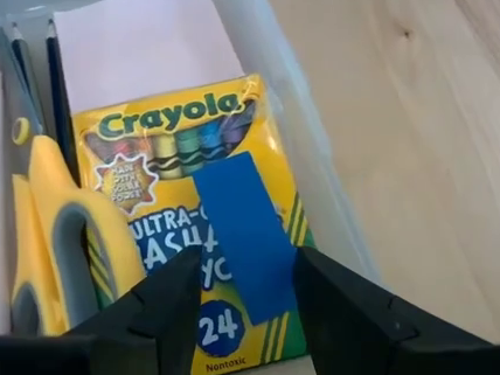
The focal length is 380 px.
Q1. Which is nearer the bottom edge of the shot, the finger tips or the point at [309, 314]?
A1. the point at [309, 314]

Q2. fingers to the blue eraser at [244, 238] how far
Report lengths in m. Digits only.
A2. 0.012

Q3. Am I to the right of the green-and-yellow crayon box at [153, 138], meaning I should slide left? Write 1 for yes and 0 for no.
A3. 1

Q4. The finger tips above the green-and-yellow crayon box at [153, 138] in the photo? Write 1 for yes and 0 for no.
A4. 0

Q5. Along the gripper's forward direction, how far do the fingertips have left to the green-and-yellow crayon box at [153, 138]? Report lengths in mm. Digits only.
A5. 19

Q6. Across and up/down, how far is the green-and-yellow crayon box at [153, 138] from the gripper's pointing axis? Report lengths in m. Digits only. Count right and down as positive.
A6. (-0.029, -0.033)

